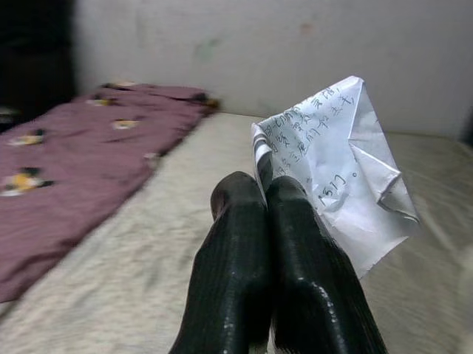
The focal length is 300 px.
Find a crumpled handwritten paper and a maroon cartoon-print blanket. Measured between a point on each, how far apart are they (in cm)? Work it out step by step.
Crumpled handwritten paper: pixel (336, 167), depth: about 12.5 cm
Maroon cartoon-print blanket: pixel (66, 158), depth: about 90.0 cm
Gap in the image plane: about 54.6 cm
Depth gap = 90.0 - 12.5 = 77.5 cm
Straight-line distance = sqrt(gap in the image plane^2 + depth gap^2) = sqrt(54.6^2 + 77.5^2) = 94.8 cm
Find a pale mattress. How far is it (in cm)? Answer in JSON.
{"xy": [133, 273], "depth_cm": 57.2}
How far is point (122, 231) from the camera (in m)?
0.67
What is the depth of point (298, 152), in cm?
13.0
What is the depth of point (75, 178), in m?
0.81
